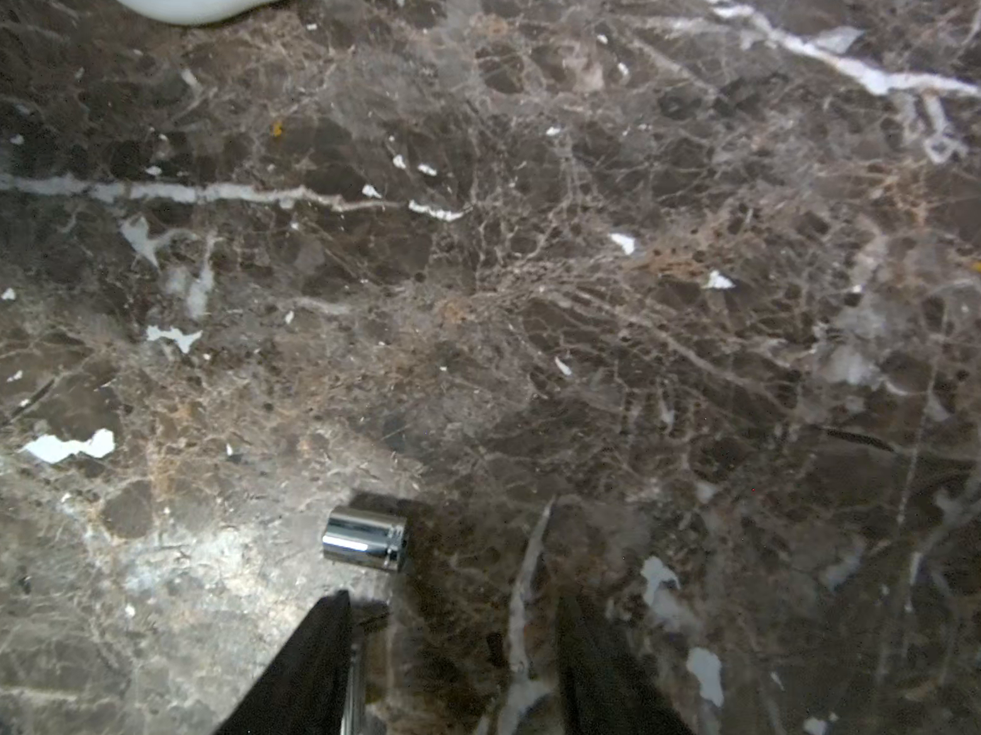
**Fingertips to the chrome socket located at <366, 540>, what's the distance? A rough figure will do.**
3 centimeters

